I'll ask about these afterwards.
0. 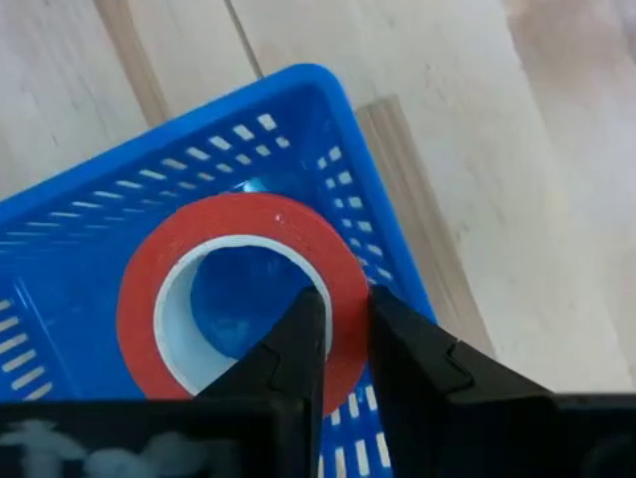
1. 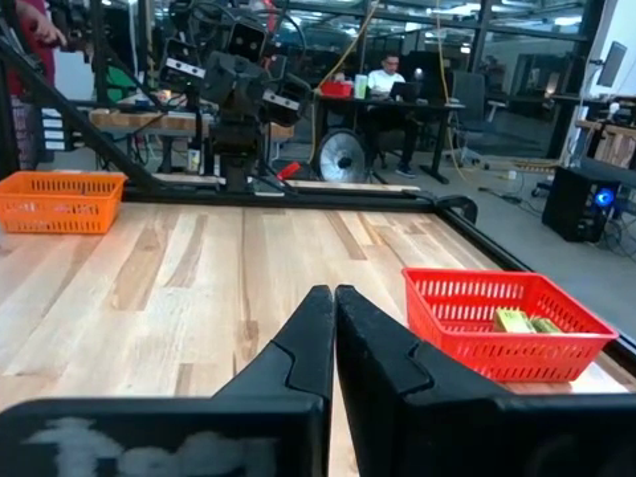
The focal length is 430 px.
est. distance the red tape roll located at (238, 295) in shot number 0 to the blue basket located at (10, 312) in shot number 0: 8.7 cm
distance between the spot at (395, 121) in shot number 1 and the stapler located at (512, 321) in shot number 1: 401.3 cm
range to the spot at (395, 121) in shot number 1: 419.7 cm
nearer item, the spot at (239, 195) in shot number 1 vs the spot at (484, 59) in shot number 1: the spot at (239, 195) in shot number 1
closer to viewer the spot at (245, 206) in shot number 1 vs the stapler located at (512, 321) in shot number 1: the stapler located at (512, 321) in shot number 1
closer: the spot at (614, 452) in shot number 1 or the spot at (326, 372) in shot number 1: the spot at (614, 452) in shot number 1
